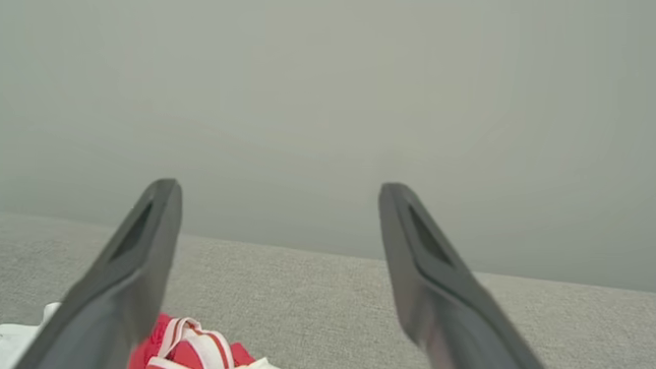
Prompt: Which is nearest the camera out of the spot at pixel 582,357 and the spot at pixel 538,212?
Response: spot at pixel 582,357

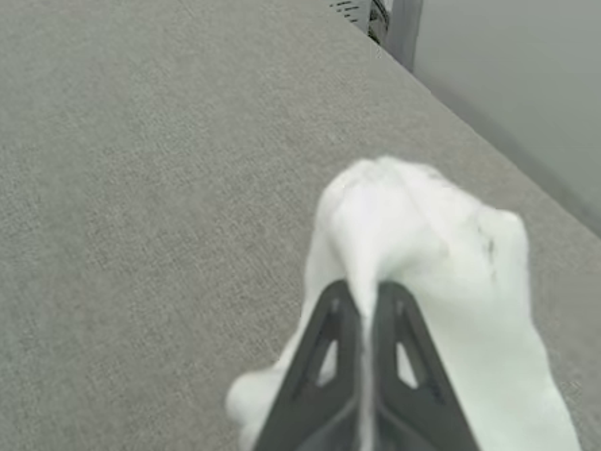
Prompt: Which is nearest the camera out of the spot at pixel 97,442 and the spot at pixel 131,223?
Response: spot at pixel 97,442

